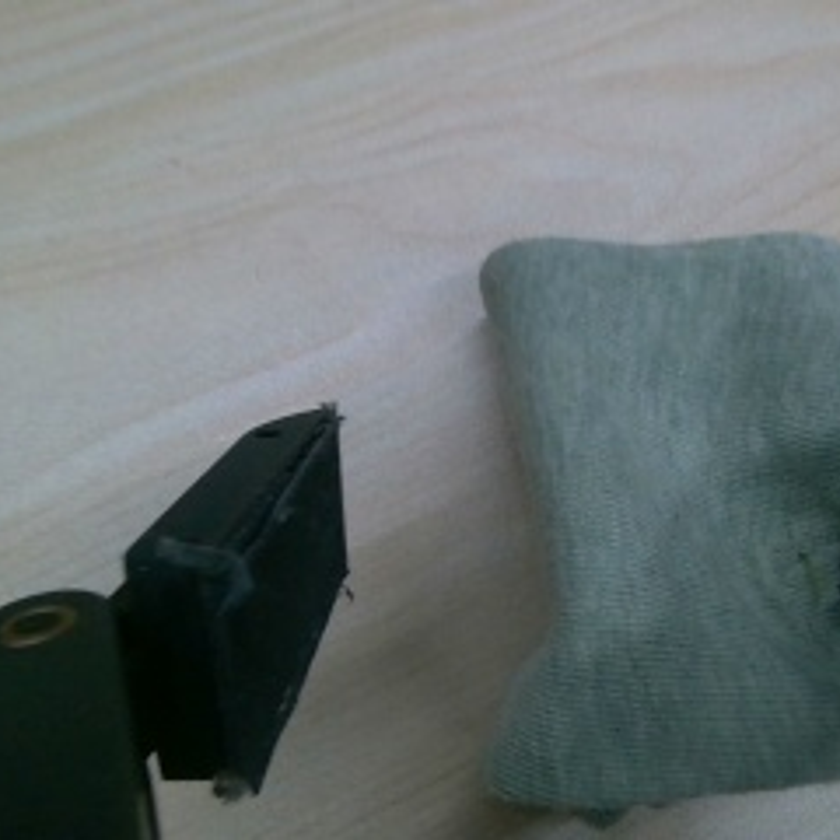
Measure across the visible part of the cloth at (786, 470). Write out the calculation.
Physical size ≈ 7.6 cm
Edge pixels: (783, 235), (791, 781)
Size in the image = √((791 - 783)² + (781 - 235)²) = 546 px
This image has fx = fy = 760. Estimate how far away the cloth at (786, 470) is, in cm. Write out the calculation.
Distance from the camera = focal length × physical size / size in the image = 760 × 7.6 / 546 = 10.6 cm
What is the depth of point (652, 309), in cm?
11.7
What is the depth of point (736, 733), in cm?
9.0
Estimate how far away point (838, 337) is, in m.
0.10
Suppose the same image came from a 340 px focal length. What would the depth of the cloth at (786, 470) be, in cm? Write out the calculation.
Distance from the camera = focal length × physical size / size in the image = 340 × 7.6 / 546 = 4.7 cm
